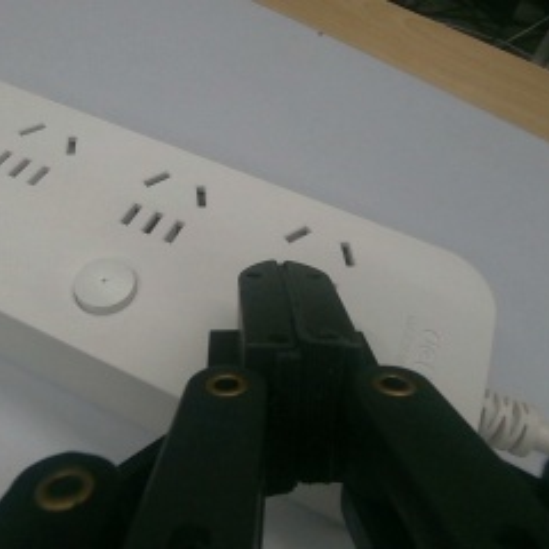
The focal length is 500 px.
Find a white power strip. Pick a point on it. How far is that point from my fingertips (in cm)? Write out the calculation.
Where the fingertips would meet: at (262, 312), depth ≈ 11.2 cm
White power strip: at (44, 227), depth ≈ 12.2 cm
Forward = object depth - fingertip depth = 12.2 - 11.2 = 1.0 cm
Right of the fingertips ≈ -5.3 cm
Down from the fingertips ≈ -2.0 cm
Distance = √(forward² + right² + down²) = √(1.0² + (-5.3)² + (-2.0)²) = 5.8 cm
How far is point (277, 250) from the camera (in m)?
0.12
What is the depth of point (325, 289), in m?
0.09
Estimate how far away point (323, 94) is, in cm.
21.3
